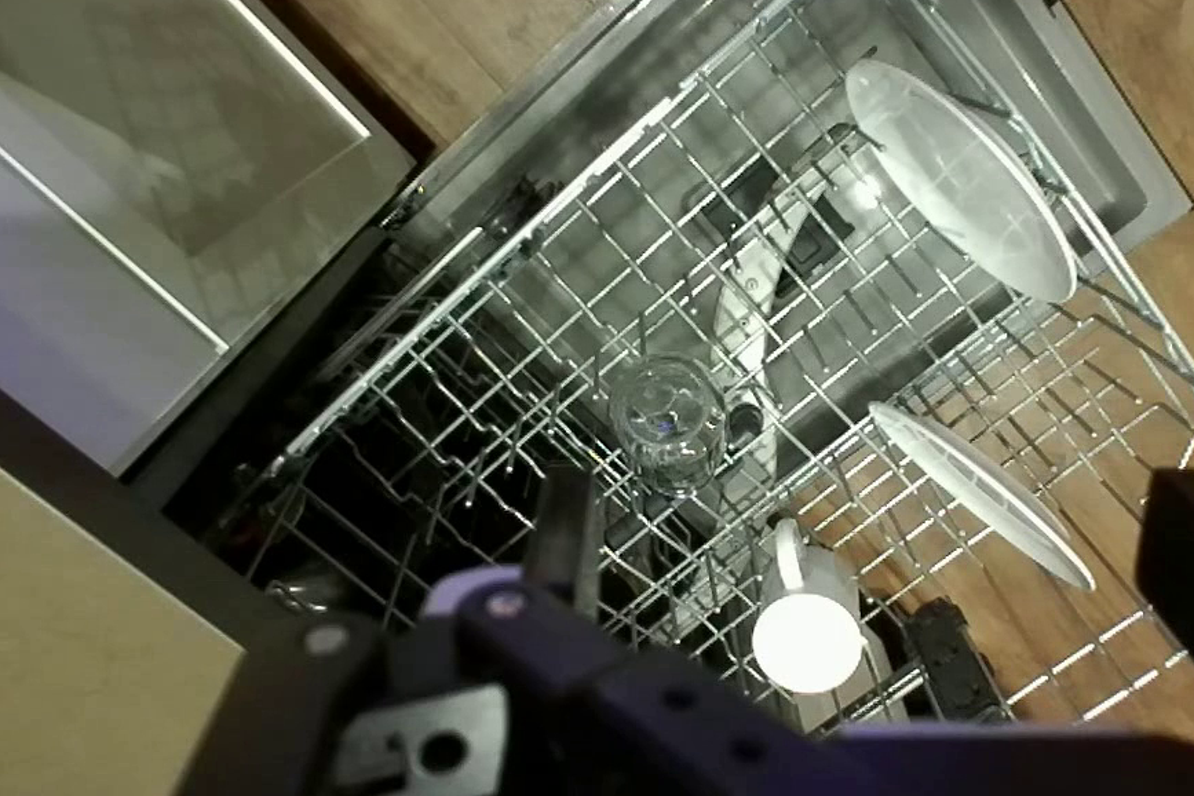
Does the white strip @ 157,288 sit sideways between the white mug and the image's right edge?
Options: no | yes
no
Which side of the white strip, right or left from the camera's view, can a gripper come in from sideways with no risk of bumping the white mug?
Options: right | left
left
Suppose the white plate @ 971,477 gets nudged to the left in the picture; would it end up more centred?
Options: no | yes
yes
